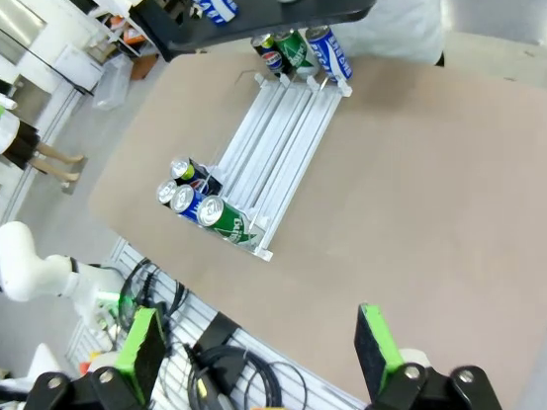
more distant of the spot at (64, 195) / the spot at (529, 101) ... the spot at (64, 195)
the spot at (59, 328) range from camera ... 2.426 metres
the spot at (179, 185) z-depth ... 0.673 metres
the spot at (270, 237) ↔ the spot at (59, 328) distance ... 2.637 metres
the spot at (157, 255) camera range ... 0.788 metres
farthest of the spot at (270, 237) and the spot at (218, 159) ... the spot at (218, 159)
